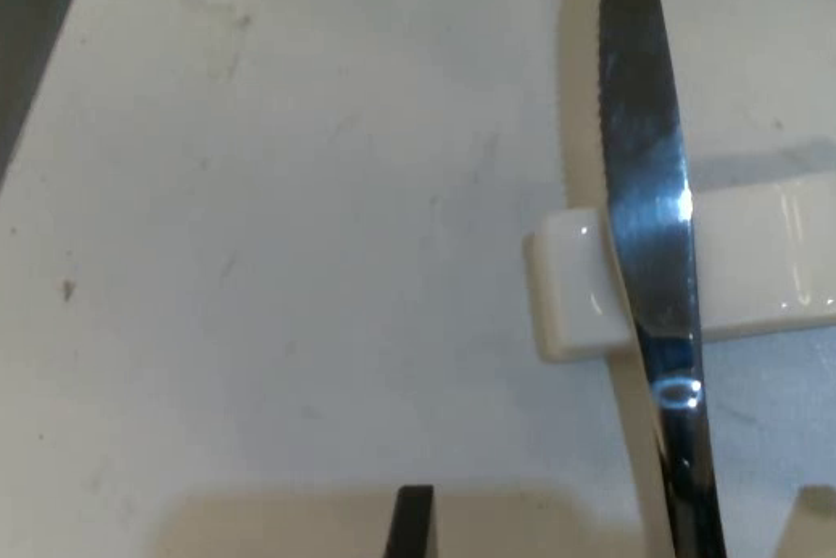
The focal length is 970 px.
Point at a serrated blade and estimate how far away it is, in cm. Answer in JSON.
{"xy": [641, 136], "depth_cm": 20.7}
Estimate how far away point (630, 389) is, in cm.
22.1
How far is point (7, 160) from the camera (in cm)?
24.5
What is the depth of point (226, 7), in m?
0.245
